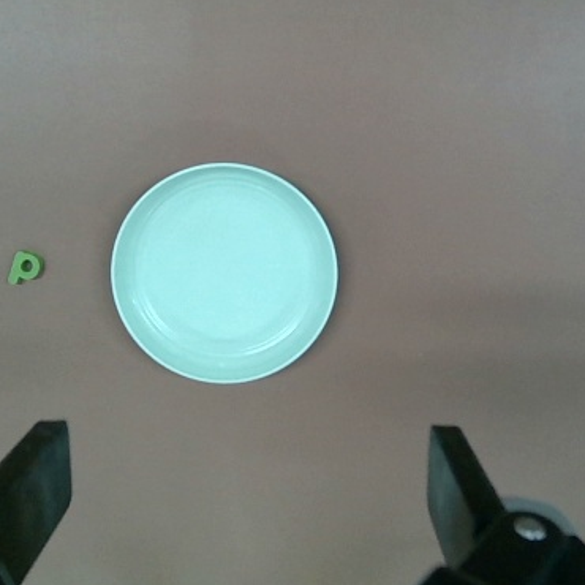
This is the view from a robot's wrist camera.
Fingertips to the blue plate at [222, 256], what's the distance in centimetres?
Answer:
39.7 cm
